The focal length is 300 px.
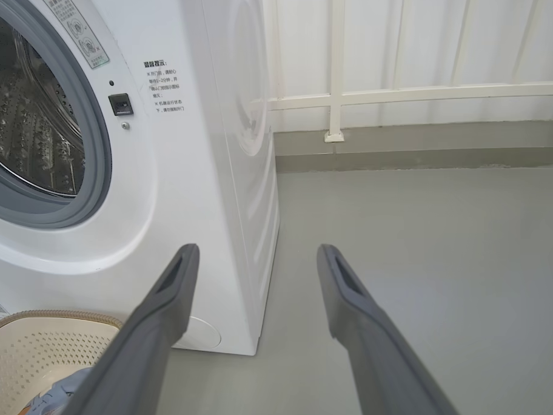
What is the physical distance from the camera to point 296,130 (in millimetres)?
1179

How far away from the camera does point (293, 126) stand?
1164 millimetres

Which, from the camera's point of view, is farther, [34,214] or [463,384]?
[463,384]

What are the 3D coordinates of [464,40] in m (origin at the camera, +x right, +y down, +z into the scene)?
(0.564, -0.504, 0.928)

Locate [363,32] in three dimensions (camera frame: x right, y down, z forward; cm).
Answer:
(27.5, -55.5, 96.1)

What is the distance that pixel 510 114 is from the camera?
1117mm

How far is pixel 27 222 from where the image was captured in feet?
1.340

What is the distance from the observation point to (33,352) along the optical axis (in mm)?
498

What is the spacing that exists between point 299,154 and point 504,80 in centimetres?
68.8

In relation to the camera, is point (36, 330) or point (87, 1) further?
point (36, 330)

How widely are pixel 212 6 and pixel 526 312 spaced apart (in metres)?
0.703

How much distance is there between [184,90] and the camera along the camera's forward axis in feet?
0.868

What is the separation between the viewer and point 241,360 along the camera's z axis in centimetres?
52.6

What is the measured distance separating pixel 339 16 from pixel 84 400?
1.071 meters

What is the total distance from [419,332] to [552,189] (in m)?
0.665

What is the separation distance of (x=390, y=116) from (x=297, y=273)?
785 mm

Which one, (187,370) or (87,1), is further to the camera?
(187,370)

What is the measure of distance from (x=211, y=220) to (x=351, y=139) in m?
0.898

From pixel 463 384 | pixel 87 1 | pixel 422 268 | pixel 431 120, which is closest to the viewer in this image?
pixel 87 1

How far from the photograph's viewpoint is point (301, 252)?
0.750 metres

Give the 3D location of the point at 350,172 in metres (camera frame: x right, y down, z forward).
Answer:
(0.253, -0.121, 1.065)

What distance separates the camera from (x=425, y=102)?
1.127 m

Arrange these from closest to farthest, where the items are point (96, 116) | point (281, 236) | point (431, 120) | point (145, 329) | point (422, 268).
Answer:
point (145, 329) < point (96, 116) < point (422, 268) < point (281, 236) < point (431, 120)
